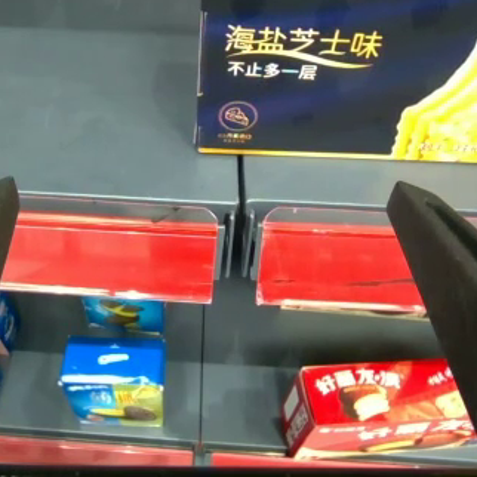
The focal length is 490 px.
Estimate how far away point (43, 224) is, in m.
0.215
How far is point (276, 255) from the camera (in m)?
0.217
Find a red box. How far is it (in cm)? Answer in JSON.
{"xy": [374, 408], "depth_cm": 44.5}
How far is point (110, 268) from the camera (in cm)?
22.3
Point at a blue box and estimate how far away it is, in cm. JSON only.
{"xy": [113, 366], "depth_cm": 45.0}
